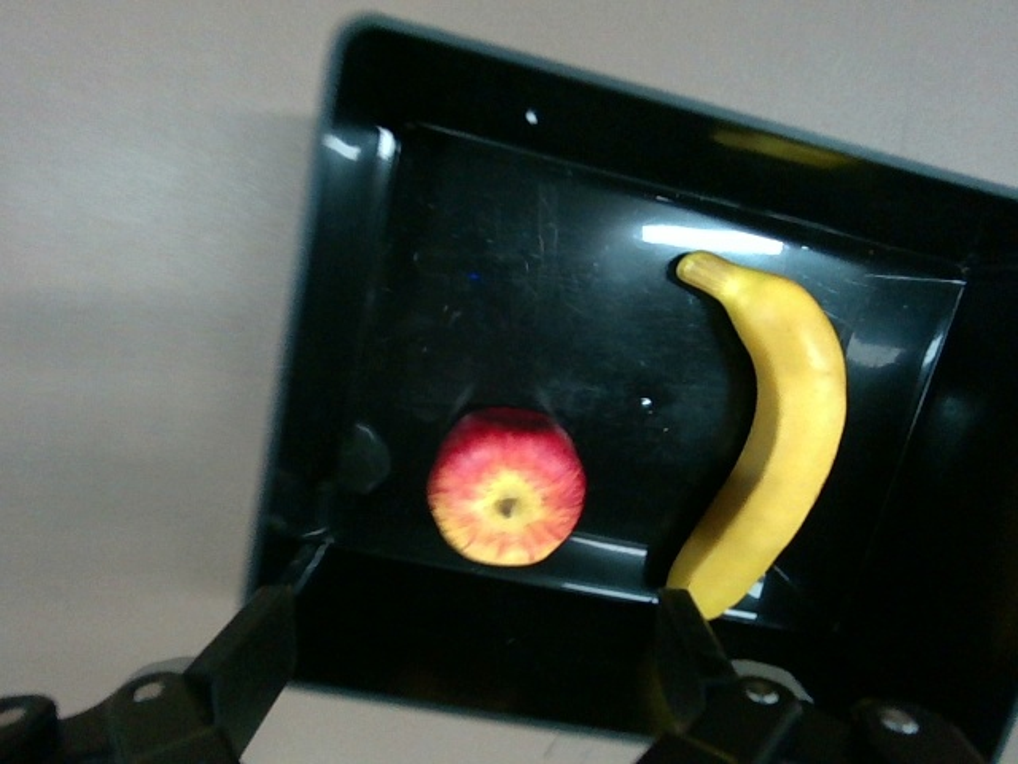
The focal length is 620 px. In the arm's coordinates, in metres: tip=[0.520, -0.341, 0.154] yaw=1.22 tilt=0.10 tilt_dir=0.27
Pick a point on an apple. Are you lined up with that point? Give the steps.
Apple: pixel (506, 481)
Spot straight below the gripper: (475, 495)
Offset right in the picture ≈ 0.013 m
Offset up in the picture ≈ 0.006 m
Picture right, in the arm's axes = (cos(yaw), sin(yaw)) = (cos(1.22), sin(1.22)) = (0.344, 0.939)
Picture up, in the arm's axes = (-sin(yaw), cos(yaw)) = (-0.939, 0.344)
Move = offset right × picture right + offset up × picture up = 0.013 × (0.344, 0.939) + 0.006 × (-0.939, 0.344) = (-0.001, 0.014) m
New position = tip + move = (0.520, -0.341) + (-0.001, 0.014) = (0.519, -0.327) m
Distance to move = √((-0.001)² + 0.014²) = 0.014 m
Lined up (within 0.02 m)? 0.014 < 0.02, so yes
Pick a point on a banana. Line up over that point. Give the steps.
Banana: pixel (765, 500)
Spot straight below the gripper: (475, 495)
Offset right in the picture ≈ 0.138 m
Offset up in the picture ≈ -0.016 m
Picture right, in the arm's axes = (cos(yaw), sin(yaw)) = (cos(1.22), sin(1.22)) = (0.344, 0.939)
Picture up, in the arm's axes = (-sin(yaw), cos(yaw)) = (-0.939, 0.344)
Move = offset right × picture right + offset up × picture up = 0.138 × (0.344, 0.939) + (-0.016) × (-0.939, 0.344) = (0.062, 0.124) m
New position = tip + move = (0.520, -0.341) + (0.062, 0.124) = (0.582, -0.217) m
Distance to move = √(0.062² + 0.124²) = 0.139 m
Lined up before the move (within 0.02 m)? 0.139 ≥ 0.02, so no
